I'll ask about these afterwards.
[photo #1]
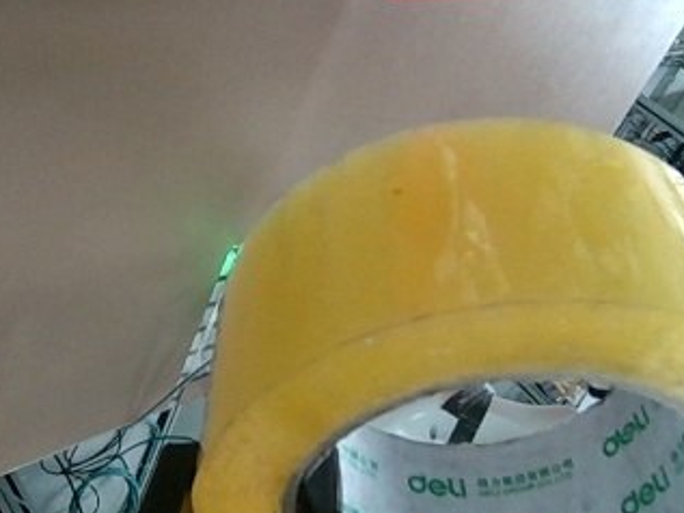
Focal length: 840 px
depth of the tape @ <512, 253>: 5 inches
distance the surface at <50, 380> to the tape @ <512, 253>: 32 inches
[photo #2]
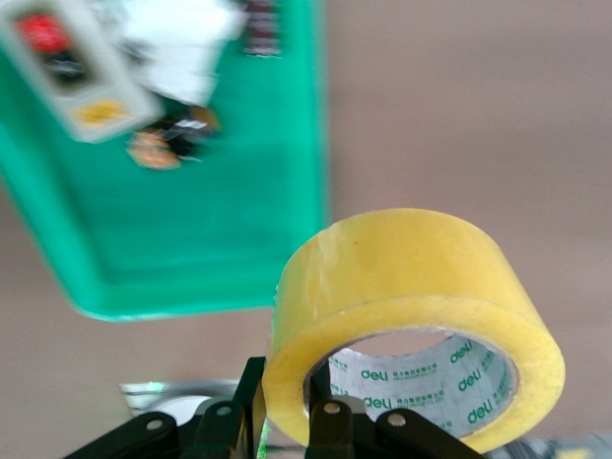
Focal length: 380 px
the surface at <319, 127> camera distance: 13 inches
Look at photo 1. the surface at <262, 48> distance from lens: 28 inches
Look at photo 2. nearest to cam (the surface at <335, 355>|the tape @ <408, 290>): the tape @ <408, 290>
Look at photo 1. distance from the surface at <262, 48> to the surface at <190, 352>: 17 inches
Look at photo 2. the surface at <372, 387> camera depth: 7 inches
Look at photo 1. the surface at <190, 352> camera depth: 39 inches
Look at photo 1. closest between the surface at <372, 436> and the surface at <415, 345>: the surface at <415, 345>
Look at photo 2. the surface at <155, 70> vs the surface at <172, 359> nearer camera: the surface at <155, 70>
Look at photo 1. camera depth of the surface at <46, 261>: 28 inches
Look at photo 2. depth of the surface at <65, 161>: 13 inches
